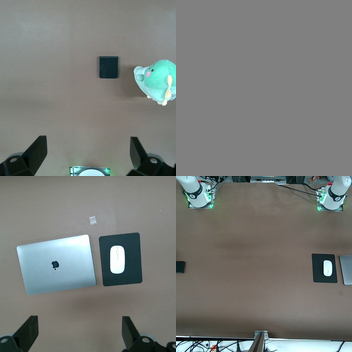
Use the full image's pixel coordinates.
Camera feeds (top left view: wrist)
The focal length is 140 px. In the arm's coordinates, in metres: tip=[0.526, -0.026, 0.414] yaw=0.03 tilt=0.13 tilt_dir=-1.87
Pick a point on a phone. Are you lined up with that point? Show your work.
Phone: at (108, 67)
Where the gripper would land: (100, 78)
Gap right in the picture ~ 0.034 m
Gap up in the picture ~ 0.044 m
Picture right, in the arm's axes = (cos(yaw), sin(yaw)) = (cos(0.03), sin(0.03)) = (1.000, 0.030)
Picture up, in the arm's axes = (-sin(yaw), cos(yaw)) = (-0.030, 1.000)
Move = gap right * picture right + gap up * picture up = 0.034 * (1.000, 0.030) + 0.044 * (-0.030, 1.000) = (0.033, 0.045) m
Goal = tip + move = (0.526, -0.026) + (0.033, 0.045) = (0.559, 0.019) m
Distance to move = sqrt(0.033**2 + 0.045**2) = 0.056 m
Lined up (within 0.02 m)? 0.056 >= 0.02, so no
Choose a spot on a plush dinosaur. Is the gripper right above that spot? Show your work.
Plush dinosaur: at (160, 81)
Where the gripper would land: (100, 78)
Gap right in the picture ~ 0.172 m
Gap up in the picture ~ 0.022 m, after correcting for the viewing angle (in raw pixels, the point is below the landing spot)
Picture right, in the arm's axes = (cos(yaw), sin(yaw)) = (cos(0.03), sin(0.03)) = (1.000, 0.030)
Picture up, in the arm's axes = (-sin(yaw), cos(yaw)) = (-0.030, 1.000)
Move = gap right * picture right + gap up * picture up = 0.172 * (1.000, 0.030) + 0.022 * (-0.030, 1.000) = (0.171, 0.027) m
Goal = tip + move = (0.526, -0.026) + (0.171, 0.027) = (0.697, 0.001) m
Distance to move = sqrt(0.171**2 + 0.027**2) = 0.173 m
Lined up (within 0.02 m)? 0.173 >= 0.02, so no
